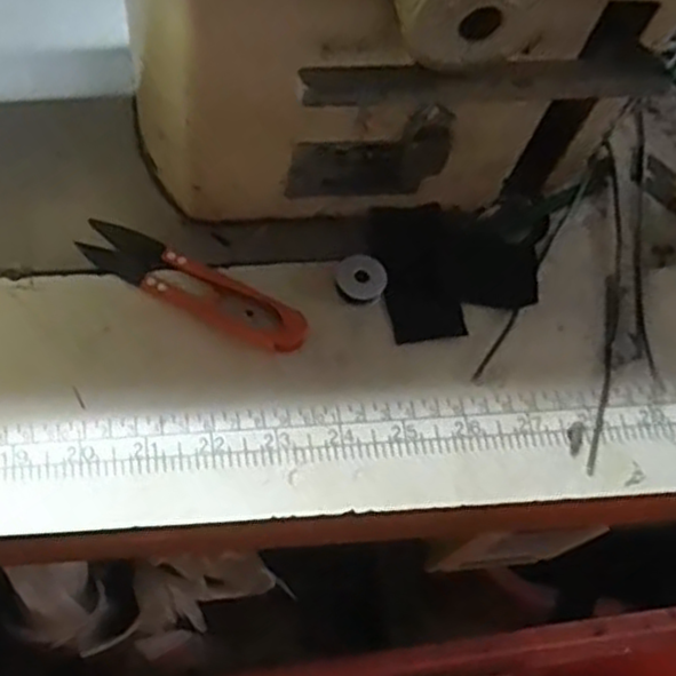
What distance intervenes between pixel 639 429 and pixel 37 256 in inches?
9.89

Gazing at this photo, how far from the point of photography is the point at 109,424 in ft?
0.990

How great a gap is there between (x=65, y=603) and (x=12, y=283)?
0.656ft

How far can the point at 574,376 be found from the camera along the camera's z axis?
0.351 meters

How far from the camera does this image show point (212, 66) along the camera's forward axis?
0.933ft

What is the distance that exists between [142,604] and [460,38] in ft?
1.145

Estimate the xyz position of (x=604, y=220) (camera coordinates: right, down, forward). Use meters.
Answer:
(0.111, -0.047, 0.390)

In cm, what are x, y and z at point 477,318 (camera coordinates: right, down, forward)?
(5.4, -0.5, 35.4)

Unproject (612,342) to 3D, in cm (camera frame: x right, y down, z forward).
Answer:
(10.9, 0.5, 36.2)

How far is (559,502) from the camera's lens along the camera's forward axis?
327 millimetres

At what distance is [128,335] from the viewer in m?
0.320

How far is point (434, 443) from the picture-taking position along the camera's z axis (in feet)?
1.070

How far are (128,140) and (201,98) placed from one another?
7.5 cm

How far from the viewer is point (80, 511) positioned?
28.4 cm

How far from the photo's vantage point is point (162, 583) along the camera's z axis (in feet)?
1.556

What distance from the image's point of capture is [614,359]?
0.358 meters

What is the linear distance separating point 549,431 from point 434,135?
4.78 inches
